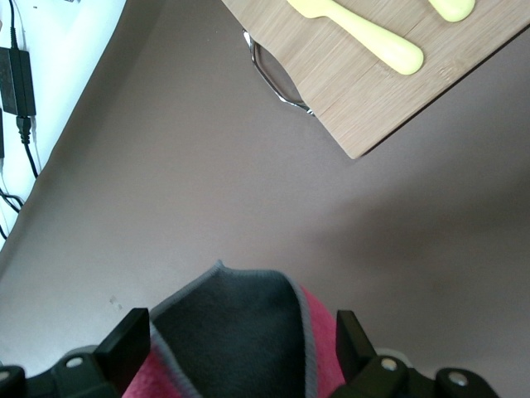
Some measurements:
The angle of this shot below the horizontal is 58 deg.
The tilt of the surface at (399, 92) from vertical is 89 deg.
